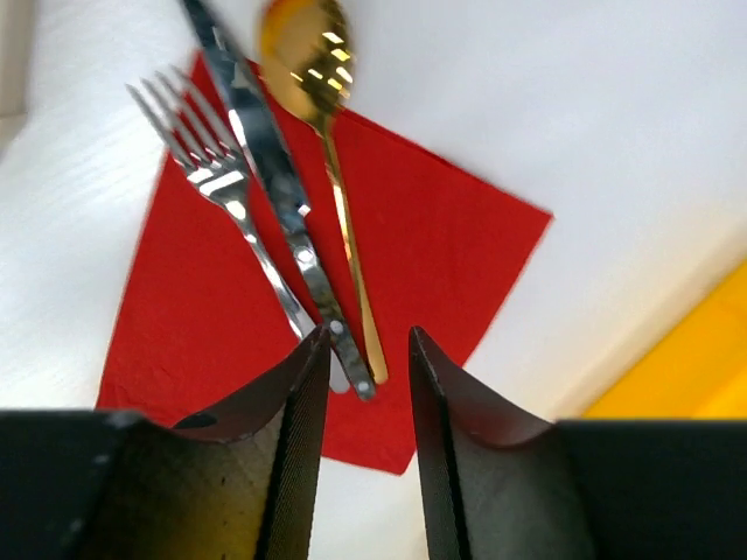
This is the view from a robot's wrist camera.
Tell me if the tool tip is pointed at the gold spoon with no more than 34 mm of miss. Return JSON.
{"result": false}
Must the end effector translate rightward to align with the fork? Return JSON.
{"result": false}
Which side would I find the silver utensil at column 258, row 133 on relative to my fingers, left or right? Return JSON.
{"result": "left"}
